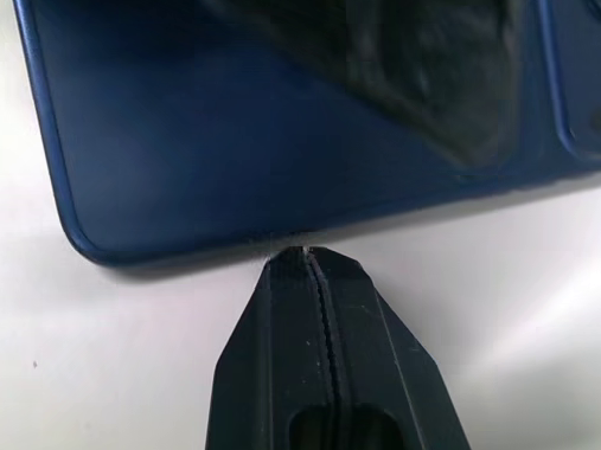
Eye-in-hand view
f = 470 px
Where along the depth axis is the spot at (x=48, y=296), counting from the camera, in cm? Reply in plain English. Measured from the camera, the spot at (x=48, y=296) is 9.4cm away.
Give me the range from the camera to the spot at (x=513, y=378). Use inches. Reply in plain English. The distance between the lens and the spot at (x=513, y=378) is 4.2in.
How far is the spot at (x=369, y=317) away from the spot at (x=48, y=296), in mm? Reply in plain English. Straight-line distance, the spot at (x=369, y=317) to the spot at (x=48, y=296): 67mm.
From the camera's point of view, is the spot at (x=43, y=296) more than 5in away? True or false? False.
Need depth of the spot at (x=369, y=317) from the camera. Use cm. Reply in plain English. The spot at (x=369, y=317) sits 7.0cm from the camera.
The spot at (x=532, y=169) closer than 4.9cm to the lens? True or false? False.
